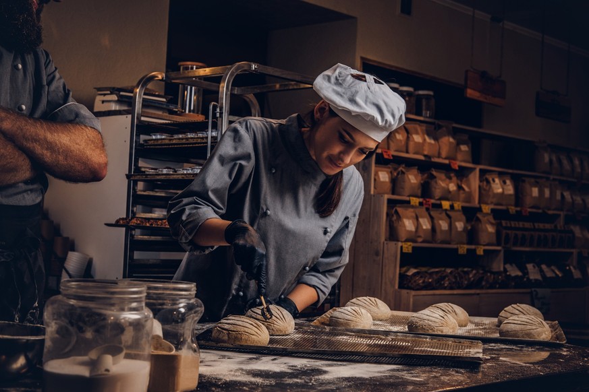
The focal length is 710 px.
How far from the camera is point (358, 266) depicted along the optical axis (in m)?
5.52

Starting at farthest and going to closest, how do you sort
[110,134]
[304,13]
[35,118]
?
[304,13] > [110,134] > [35,118]

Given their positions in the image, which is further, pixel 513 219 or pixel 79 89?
pixel 513 219

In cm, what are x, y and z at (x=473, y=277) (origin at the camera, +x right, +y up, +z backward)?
(150, -69, -593)

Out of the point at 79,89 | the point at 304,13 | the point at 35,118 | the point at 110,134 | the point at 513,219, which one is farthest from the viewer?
the point at 513,219

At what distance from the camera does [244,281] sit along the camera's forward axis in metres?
2.13

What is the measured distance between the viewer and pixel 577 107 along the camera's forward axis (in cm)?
815

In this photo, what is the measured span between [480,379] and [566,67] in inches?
295

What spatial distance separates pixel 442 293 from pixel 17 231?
3.91 m

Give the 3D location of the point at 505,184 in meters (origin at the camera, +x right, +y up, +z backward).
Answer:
(1.92, 0.11, -6.44)

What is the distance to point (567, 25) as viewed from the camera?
24.3 feet

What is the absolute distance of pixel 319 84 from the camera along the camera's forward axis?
6.73 feet

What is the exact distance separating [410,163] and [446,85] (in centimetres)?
102

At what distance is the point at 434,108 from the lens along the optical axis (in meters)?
6.45

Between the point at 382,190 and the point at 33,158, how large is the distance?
11.8 feet

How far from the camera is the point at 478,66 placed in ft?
22.8

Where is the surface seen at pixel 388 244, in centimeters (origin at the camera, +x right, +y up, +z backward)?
(72, -37, -539)

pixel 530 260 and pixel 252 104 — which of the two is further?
pixel 530 260

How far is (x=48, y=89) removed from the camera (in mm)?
2324

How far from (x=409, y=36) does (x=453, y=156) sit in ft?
3.80

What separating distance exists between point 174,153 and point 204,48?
184 centimetres

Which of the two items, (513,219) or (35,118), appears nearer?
(35,118)

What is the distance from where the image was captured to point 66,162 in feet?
7.98
